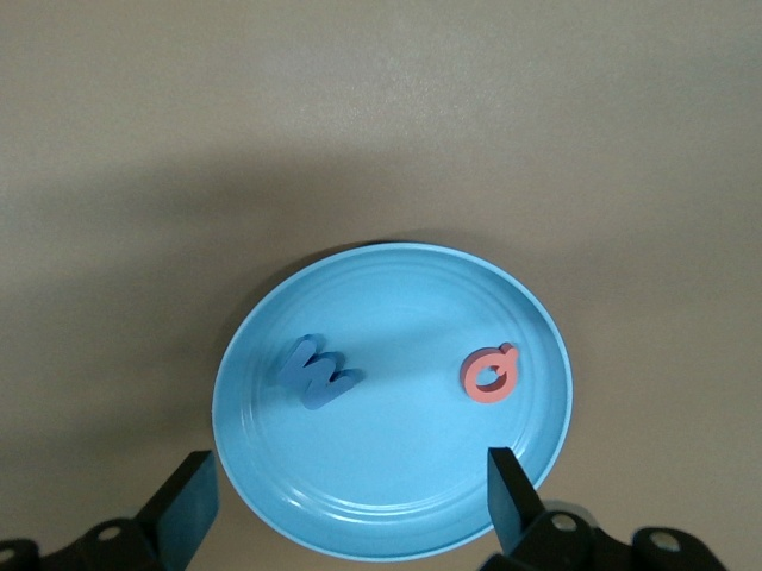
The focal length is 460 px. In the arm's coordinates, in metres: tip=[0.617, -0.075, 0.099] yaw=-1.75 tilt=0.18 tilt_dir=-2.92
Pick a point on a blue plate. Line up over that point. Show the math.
Blue plate: at (369, 476)
Going straight down, the gripper lands at: (349, 344)
Gap right in the picture ≈ 0.010 m
Gap up in the picture ≈ -0.089 m
Picture right, in the arm's axes = (cos(yaw), sin(yaw)) = (cos(-1.75), sin(-1.75)) = (-0.178, -0.984)
Picture up, in the arm's axes = (-sin(yaw), cos(yaw)) = (0.984, -0.178)
Move = gap right × picture right + gap up × picture up = 0.010 × (-0.178, -0.984) + (-0.089) × (0.984, -0.178) = (-0.089, 0.006) m
New position = tip + move = (0.617, -0.075) + (-0.089, 0.006) = (0.528, -0.069) m
Distance to move = √((-0.089)² + 0.006²) = 0.089 m
Lined up before moving (within 0.02 m)? 0.089 ≥ 0.02, so no
